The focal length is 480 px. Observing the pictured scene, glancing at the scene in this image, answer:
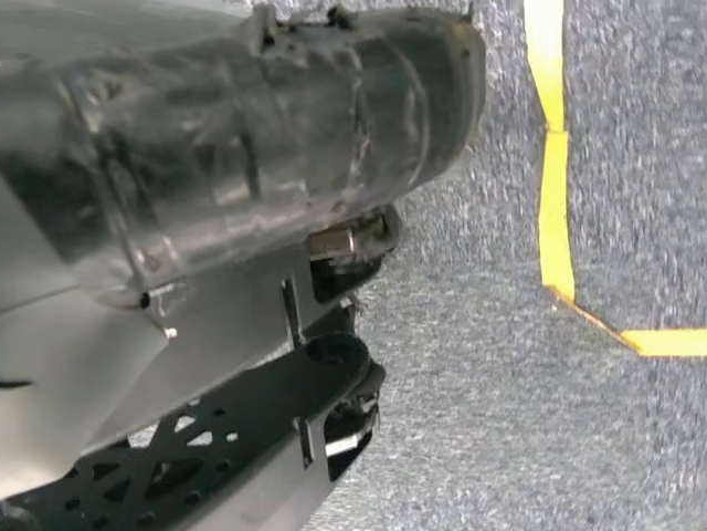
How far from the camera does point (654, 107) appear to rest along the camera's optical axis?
0.883 feet

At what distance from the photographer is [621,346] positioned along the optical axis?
0.326 meters

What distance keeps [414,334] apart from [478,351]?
48 millimetres

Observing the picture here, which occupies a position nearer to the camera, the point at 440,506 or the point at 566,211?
the point at 566,211

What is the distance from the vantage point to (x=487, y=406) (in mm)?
369

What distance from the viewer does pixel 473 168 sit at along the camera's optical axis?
1.001 ft

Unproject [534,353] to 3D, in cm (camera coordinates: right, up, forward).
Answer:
(12.8, -6.2, 34.3)

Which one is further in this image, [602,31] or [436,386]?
[436,386]

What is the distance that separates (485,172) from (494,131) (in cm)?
2.5

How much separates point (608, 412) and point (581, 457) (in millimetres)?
46

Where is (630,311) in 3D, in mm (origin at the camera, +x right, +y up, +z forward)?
(179, -30, 315)

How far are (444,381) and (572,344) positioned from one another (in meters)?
0.095

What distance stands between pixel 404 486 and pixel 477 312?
18.3 centimetres

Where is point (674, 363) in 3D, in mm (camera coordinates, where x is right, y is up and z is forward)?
(212, -65, 321)

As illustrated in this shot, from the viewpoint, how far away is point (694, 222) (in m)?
0.286

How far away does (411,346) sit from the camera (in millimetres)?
365

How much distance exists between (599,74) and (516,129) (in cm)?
5.1

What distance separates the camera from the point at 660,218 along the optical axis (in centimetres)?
29.0

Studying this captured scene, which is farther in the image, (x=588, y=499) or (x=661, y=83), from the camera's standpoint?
(x=588, y=499)

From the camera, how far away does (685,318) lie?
0.308 meters

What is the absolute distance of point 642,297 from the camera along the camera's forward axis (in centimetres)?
31.0
